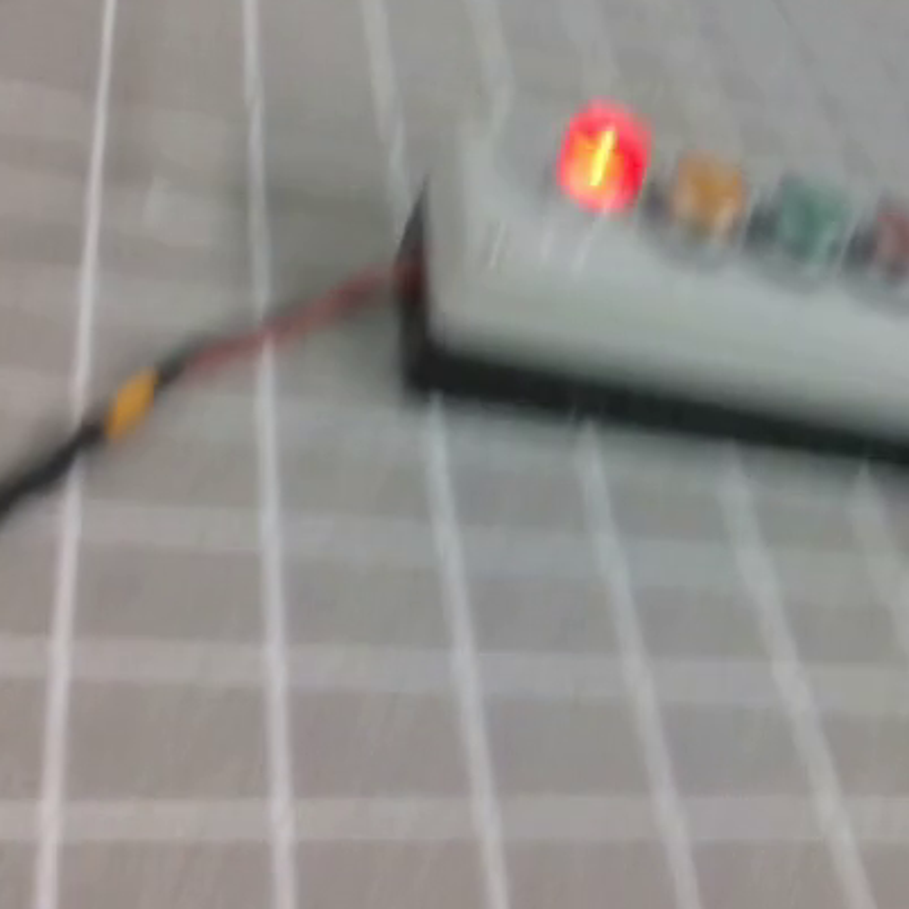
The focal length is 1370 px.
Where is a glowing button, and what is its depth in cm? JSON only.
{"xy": [604, 145], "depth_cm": 37.2}
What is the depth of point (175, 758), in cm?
30.2
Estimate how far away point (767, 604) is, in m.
0.391
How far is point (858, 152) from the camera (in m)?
0.586
